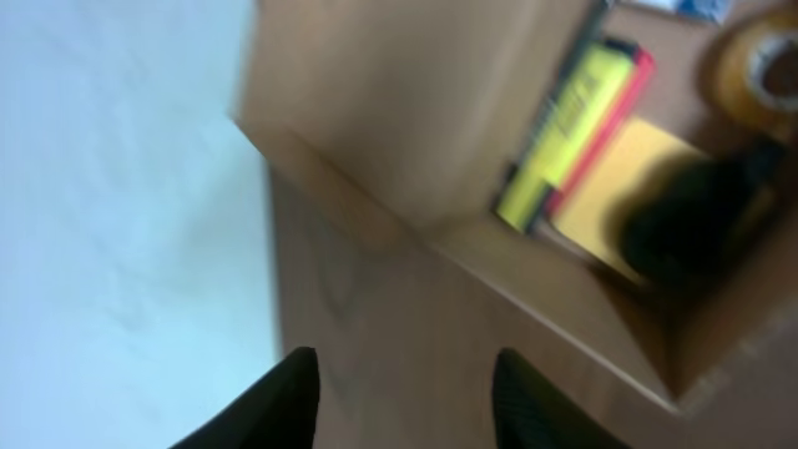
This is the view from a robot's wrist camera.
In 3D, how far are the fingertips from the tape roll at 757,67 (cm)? It's 22.6 cm.
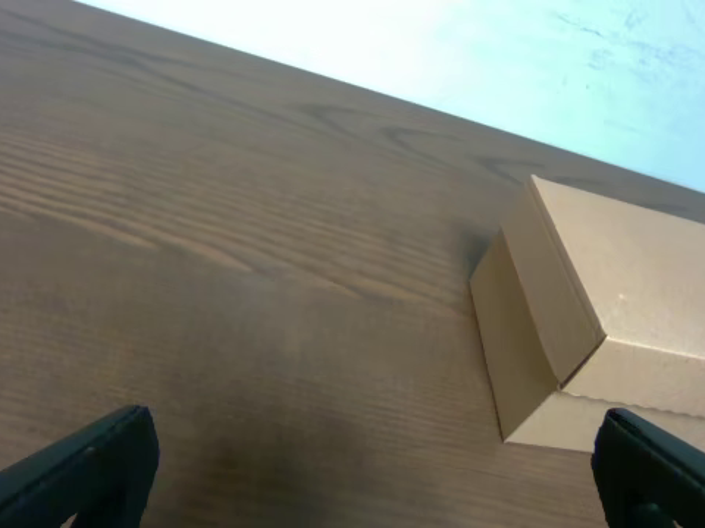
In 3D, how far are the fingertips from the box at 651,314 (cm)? It's 19.2 cm.
